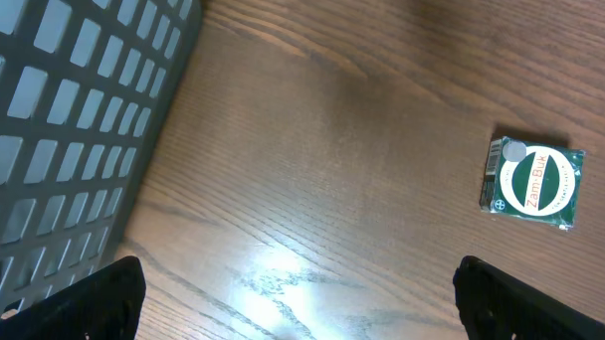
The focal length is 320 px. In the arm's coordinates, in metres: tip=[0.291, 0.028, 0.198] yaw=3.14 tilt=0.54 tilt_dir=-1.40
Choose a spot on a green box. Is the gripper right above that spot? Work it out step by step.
Green box: at (533, 170)
Going straight down, the gripper lands at: (318, 216)
Error right in the image ≈ 0.175 m
Error up in the image ≈ 0.041 m
Image right, in the arm's axes = (cos(yaw), sin(yaw)) = (cos(3.14), sin(3.14)) = (-1.000, 0.002)
Image up, in the arm's axes = (-sin(yaw), cos(yaw)) = (-0.002, -1.000)
Move = error right * image right + error up * image up = 0.175 * (-1.000, 0.002) + 0.041 * (-0.002, -1.000) = (-0.175, -0.041) m
Target = tip + move = (0.291, 0.028) + (-0.175, -0.041) = (0.116, -0.013) m
Length of the move = sqrt((-0.175)^2 + (-0.041)^2) = 0.180 m
Lined up (within 0.02 m)? 0.180 >= 0.02, so no
